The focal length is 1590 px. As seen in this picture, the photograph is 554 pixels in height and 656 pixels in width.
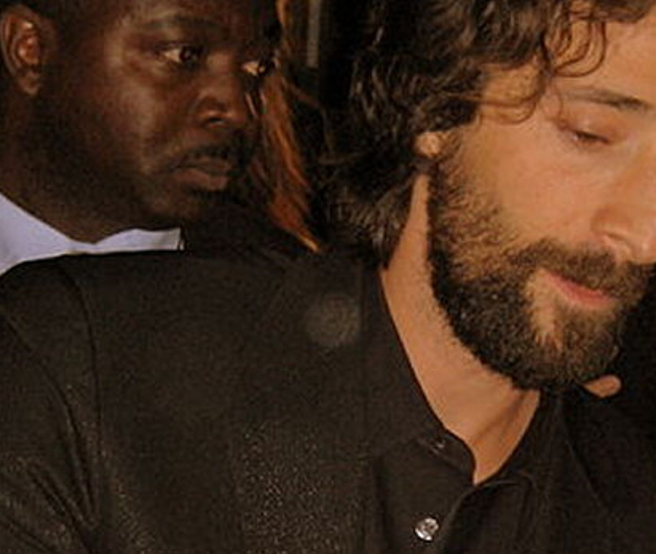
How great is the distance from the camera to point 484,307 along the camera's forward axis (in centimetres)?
206

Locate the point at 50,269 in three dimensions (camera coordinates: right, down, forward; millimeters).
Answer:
(-344, -10, 1980)

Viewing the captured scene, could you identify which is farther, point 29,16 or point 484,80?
point 29,16

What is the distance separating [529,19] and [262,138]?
998 millimetres

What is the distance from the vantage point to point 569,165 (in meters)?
2.03

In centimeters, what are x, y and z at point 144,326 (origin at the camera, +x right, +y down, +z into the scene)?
(-23, 6, 196)

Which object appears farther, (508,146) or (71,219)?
(71,219)

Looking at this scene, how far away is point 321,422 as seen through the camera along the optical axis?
198cm

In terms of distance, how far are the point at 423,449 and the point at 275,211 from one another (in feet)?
3.89

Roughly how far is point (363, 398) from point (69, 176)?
79cm

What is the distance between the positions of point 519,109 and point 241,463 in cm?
62

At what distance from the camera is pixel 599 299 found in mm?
2022

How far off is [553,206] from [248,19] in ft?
2.73

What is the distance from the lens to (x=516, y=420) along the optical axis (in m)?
2.18

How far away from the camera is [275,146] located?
3.19m

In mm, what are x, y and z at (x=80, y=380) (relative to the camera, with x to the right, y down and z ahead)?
(-289, 121, 1866)

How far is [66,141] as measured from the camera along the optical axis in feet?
8.53

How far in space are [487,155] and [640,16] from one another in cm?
27

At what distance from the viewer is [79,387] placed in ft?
6.11

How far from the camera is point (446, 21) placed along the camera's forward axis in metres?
2.37
